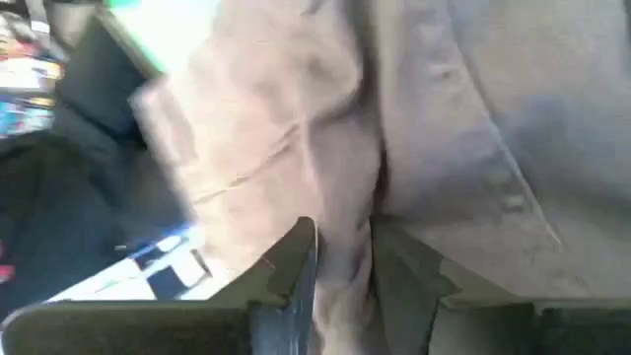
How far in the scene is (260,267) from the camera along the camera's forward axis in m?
0.07

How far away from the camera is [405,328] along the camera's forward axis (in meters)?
0.08

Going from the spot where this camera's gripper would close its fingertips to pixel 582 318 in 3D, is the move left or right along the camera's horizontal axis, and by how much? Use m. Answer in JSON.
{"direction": "right", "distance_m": 0.018}

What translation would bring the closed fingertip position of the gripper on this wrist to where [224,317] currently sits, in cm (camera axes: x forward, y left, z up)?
(-7.5, 2.0, 0.4)

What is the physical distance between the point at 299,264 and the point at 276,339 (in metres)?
0.02

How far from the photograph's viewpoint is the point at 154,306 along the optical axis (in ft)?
0.11

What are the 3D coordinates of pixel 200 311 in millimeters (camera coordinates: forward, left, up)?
(34, 12, -14)

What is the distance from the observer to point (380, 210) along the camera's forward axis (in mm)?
104

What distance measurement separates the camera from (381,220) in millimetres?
101

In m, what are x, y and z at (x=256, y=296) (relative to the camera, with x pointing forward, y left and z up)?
(0.056, 0.010, -0.021)

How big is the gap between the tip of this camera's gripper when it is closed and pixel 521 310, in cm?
7.1

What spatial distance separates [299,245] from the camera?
0.256 ft

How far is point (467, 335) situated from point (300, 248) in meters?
0.04

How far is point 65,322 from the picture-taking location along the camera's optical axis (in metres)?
0.03

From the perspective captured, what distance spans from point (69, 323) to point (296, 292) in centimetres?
3.5

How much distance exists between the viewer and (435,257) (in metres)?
0.07

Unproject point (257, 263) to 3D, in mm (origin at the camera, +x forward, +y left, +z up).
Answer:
(69, 12, -19)

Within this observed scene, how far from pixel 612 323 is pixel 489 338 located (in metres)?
0.02

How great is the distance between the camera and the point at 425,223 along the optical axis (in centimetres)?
10.5

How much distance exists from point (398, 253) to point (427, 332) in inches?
0.72
